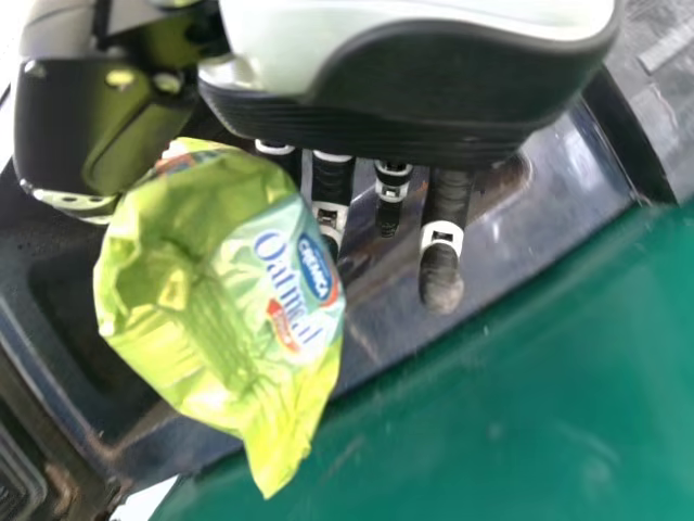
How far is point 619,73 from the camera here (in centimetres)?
11.9

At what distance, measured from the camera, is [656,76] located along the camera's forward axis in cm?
11.6

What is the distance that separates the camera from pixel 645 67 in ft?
0.379

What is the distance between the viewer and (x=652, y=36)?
112 millimetres

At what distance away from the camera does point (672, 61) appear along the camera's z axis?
11.3cm

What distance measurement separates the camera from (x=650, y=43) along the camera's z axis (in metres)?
0.113
